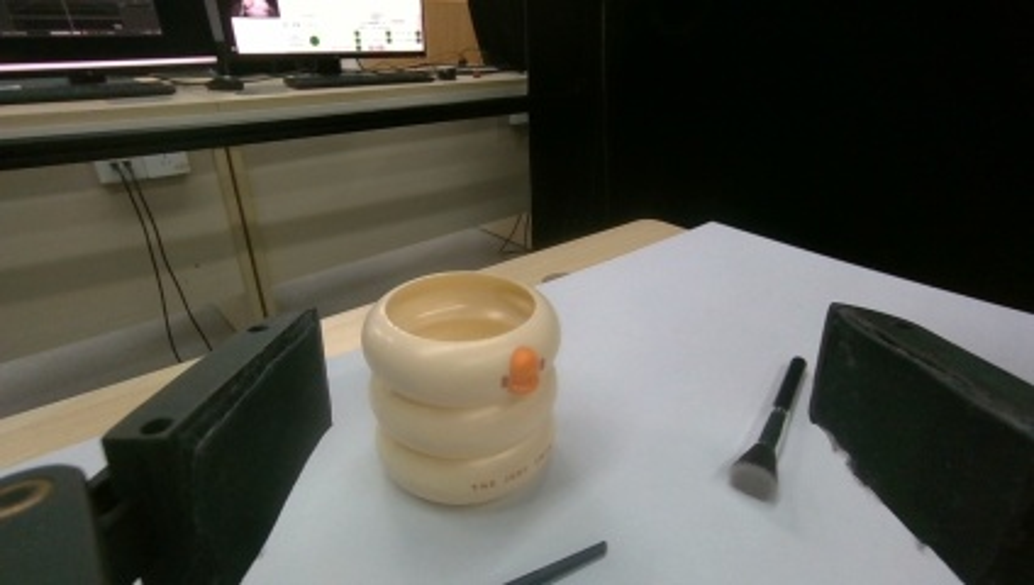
How wide does the cup measure? Report lengths in cm. No need to be exact. Number only. -> 9
Estimate the real-world distance between the cup at (464, 386) and the makeup brush at (766, 427). Report lengths in cm. No need to be exact. Number only. -> 20
Who's closer to the camera, the makeup brush or the cup? -> cup
